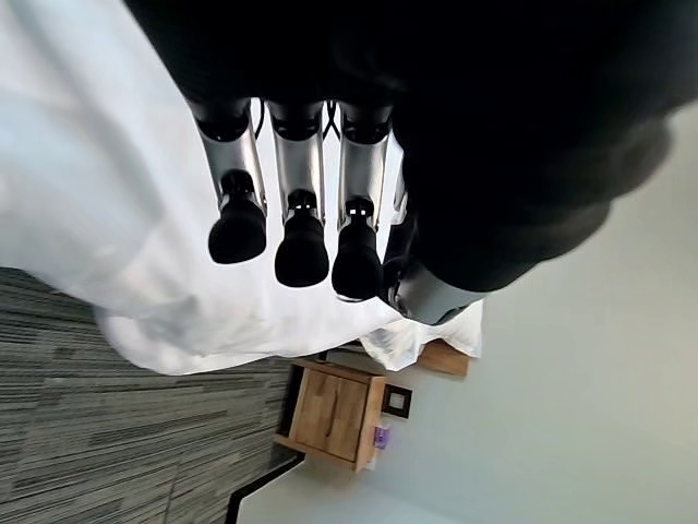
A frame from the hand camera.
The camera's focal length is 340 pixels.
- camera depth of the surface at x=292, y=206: 0.4 feet
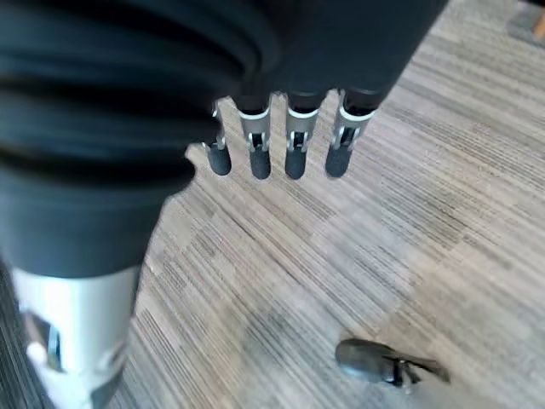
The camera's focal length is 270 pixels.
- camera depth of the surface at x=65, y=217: 0.2 feet
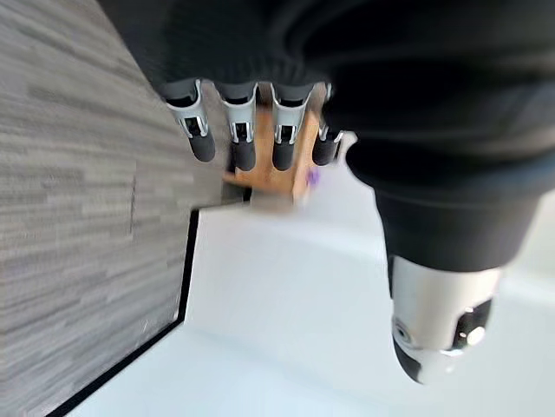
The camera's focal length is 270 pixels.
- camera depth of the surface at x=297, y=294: 3.9 feet
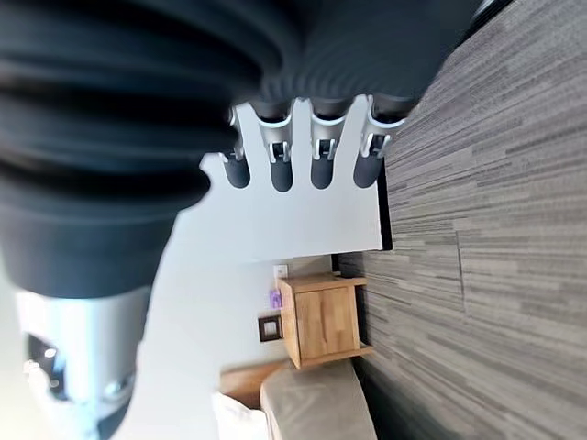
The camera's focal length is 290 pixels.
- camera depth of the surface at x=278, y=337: 5.1 feet
